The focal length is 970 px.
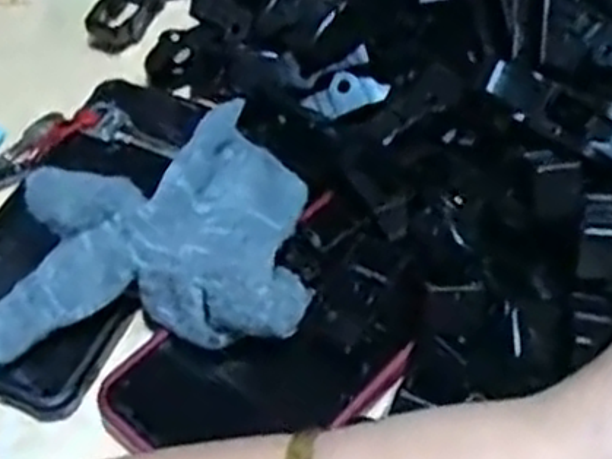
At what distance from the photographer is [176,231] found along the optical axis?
0.349 meters

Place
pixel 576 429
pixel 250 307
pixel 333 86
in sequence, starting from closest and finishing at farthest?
pixel 576 429
pixel 250 307
pixel 333 86

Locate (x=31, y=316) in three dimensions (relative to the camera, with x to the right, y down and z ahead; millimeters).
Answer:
(-100, 32, 354)

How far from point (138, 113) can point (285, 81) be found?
8.3 centimetres

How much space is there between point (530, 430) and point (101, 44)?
0.312 m

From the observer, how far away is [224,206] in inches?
13.94

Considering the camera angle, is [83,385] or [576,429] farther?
[83,385]

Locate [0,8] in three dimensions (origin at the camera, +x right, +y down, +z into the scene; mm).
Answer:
(-159, -116, 504)

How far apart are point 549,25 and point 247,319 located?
163 millimetres

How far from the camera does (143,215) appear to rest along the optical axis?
1.157 feet

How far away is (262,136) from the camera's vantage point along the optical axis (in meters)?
0.412

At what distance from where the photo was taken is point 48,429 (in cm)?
35.5

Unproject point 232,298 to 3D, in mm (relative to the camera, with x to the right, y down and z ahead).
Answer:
(-25, 24, 337)

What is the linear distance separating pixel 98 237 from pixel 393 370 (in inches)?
4.78

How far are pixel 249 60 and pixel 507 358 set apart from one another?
0.572ft

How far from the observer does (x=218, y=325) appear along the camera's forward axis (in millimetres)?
342

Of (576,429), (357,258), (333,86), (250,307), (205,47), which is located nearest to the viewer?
(576,429)

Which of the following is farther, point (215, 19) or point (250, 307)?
point (215, 19)

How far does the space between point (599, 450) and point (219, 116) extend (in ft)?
0.749

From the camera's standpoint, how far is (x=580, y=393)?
0.867 ft

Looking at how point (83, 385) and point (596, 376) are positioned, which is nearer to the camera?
point (596, 376)

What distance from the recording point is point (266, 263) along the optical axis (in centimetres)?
34.0

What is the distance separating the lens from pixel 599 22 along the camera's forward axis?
383 mm
